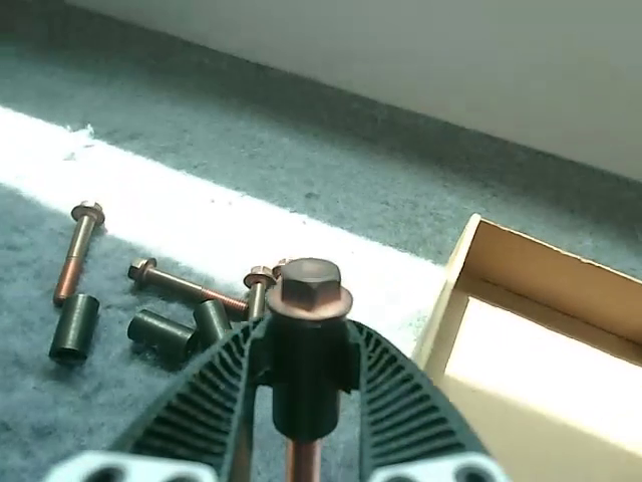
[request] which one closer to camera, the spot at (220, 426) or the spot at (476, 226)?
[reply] The spot at (220, 426).
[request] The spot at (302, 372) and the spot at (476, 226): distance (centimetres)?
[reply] 21.0 centimetres.
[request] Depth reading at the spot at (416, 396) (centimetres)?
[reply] 9.2 centimetres.
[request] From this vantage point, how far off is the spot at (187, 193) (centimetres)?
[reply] 34.0 centimetres.
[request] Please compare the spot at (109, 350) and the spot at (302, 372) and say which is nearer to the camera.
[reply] The spot at (302, 372).
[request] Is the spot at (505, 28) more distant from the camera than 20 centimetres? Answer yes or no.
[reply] Yes.
